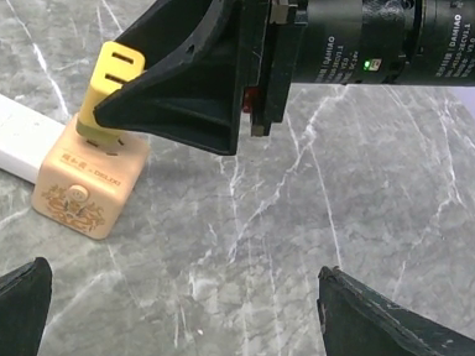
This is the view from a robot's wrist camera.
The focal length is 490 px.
To close the sideways distance to the yellow plug, should the arm shift left or right as seen by the wrist camera? Format: JSON
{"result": "left"}
Nudge the white plug block at (4, 134) a little leftward in the picture: are the yellow plug and the white plug block at (4, 134) then further apart or closer together? Format: JSON
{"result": "further apart"}
If a banner gradually covered the image from the top down, which of the yellow plug or the white plug block at (4, 134) would be hidden first? Format: JSON
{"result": "the yellow plug"}
